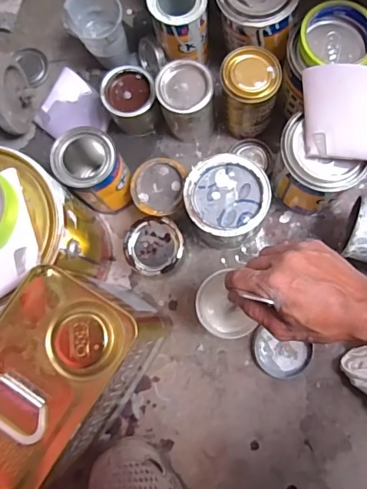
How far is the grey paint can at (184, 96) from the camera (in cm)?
60.8
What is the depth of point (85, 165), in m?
0.533
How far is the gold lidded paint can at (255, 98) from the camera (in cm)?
59.0
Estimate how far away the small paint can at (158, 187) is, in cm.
59.9
